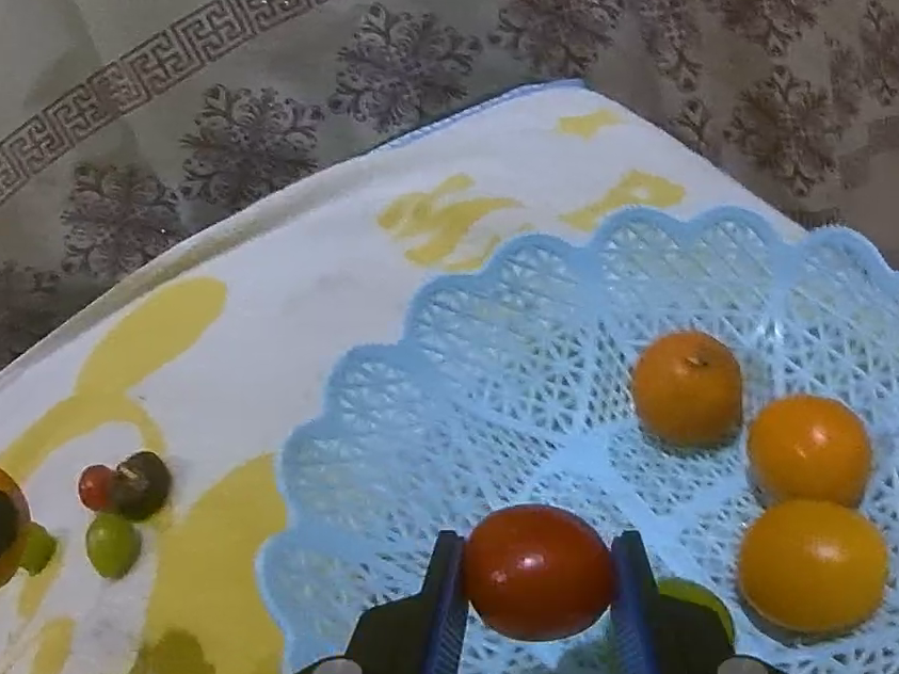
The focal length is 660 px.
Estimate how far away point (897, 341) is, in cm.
18.9
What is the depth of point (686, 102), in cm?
53.0
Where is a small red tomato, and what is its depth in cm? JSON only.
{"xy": [538, 573], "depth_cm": 11.2}
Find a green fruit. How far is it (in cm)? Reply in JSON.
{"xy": [111, 539], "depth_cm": 26.9}
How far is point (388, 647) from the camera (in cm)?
8.5
